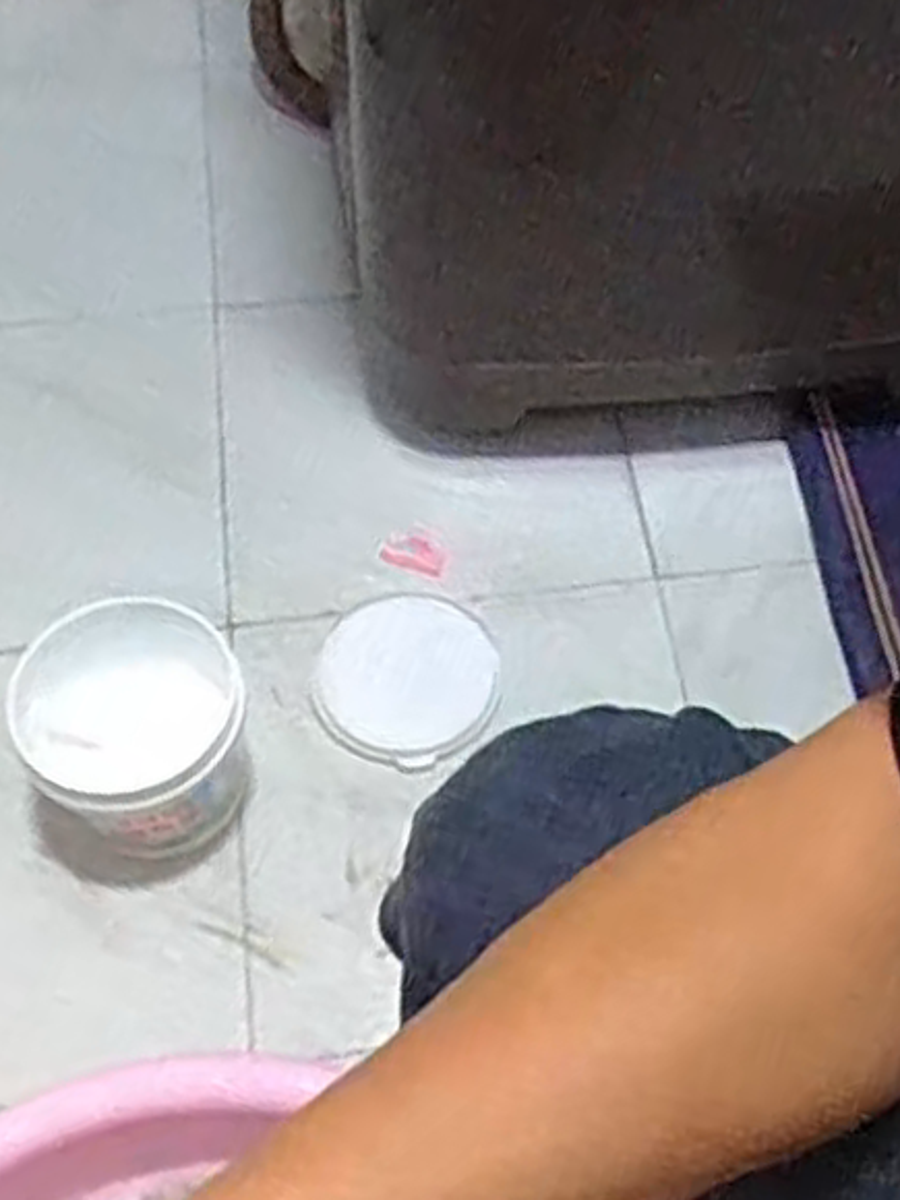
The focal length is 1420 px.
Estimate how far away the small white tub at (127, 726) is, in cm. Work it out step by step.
Endpoints: (127, 595), (127, 855)
True size ≈ 15.6 cm
Size in the image = 855 - 595 = 260 px
Distance from the camera = focal length × true size / size in the image = 1420 × 15.6 / 260 = 85.2 cm
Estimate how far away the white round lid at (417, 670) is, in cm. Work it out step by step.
Endpoints: (312, 678), (500, 678)
True size ≈ 12.8 cm
Size in the image = 500 - 312 = 188 px
Distance from the camera = focal length × true size / size in the image = 1420 × 12.8 / 188 = 96.7 cm
